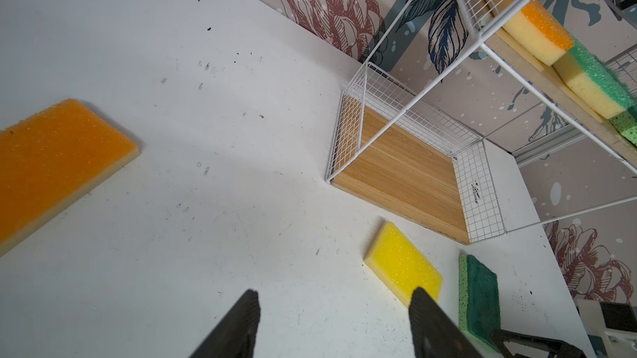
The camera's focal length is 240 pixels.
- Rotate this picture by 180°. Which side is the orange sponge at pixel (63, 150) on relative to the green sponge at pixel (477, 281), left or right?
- Right.
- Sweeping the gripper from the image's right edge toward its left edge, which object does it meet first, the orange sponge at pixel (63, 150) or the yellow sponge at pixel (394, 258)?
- The yellow sponge.
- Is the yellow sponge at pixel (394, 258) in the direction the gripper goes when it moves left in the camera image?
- No.
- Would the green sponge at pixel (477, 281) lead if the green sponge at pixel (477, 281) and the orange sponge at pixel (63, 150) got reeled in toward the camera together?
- No.
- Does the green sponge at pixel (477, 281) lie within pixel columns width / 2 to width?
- Yes.
